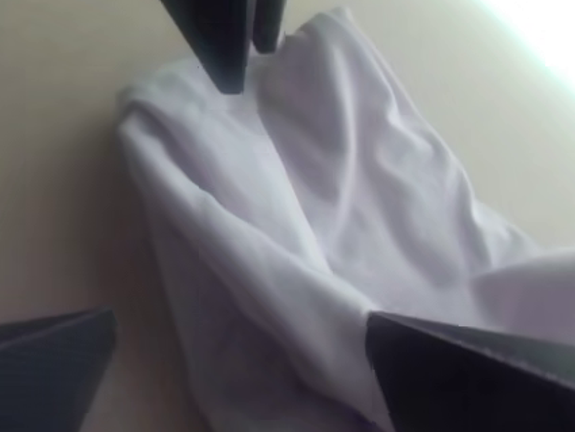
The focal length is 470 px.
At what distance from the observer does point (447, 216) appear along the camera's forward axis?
0.772 feet

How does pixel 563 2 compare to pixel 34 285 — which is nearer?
pixel 34 285

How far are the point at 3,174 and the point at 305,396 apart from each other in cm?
21.5

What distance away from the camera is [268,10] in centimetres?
24.8

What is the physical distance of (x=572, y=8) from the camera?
0.511 metres

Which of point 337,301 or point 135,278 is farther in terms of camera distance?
point 135,278

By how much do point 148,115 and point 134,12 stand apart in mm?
189

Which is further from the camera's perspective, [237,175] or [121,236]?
[121,236]

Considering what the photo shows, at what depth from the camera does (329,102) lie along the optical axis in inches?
9.84

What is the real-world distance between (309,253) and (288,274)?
0.024 m

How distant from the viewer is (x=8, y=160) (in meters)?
0.247

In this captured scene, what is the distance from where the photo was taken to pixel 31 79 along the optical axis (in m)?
0.283

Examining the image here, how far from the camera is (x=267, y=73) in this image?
271 millimetres

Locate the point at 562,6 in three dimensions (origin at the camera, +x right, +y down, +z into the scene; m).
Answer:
(0.395, -0.288, 0.523)

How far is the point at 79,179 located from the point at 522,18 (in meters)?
0.510

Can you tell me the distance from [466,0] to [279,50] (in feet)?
1.021

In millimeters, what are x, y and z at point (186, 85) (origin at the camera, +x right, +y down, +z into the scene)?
(-52, -68, 232)

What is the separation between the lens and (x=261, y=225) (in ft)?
0.587

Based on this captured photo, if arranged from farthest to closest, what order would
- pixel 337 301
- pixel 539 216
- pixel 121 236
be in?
pixel 539 216 > pixel 121 236 > pixel 337 301

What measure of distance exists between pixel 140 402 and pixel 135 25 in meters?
0.279

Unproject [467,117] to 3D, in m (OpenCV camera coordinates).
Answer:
(0.144, -0.077, 0.344)

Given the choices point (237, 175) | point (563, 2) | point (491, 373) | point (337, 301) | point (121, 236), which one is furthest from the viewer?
point (563, 2)

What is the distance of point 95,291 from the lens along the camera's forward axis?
21.9cm
